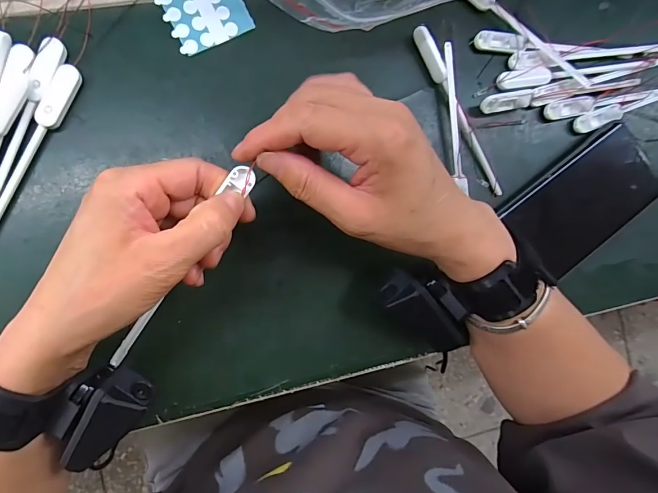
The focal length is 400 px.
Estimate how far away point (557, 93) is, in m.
0.32
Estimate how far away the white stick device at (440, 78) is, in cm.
31.2
